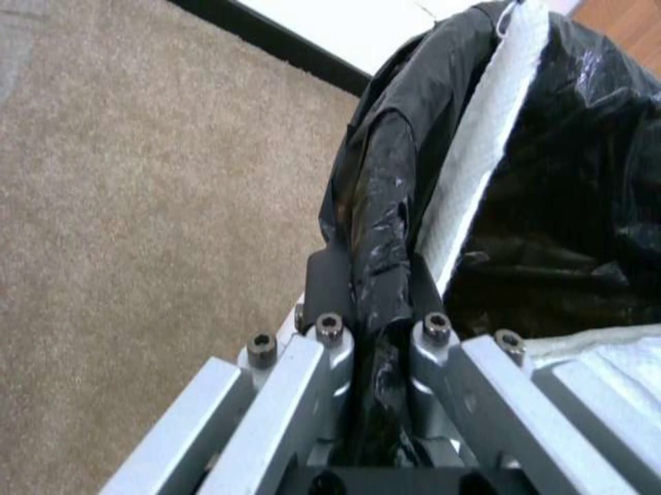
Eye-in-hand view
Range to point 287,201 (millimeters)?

approx. 585 millimeters

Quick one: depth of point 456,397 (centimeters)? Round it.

approx. 9 centimeters

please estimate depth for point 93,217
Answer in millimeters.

approx. 417 millimeters

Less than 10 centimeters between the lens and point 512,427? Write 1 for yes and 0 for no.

1

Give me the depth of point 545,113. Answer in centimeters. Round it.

approx. 17 centimeters

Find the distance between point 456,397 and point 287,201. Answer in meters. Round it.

approx. 0.52 meters

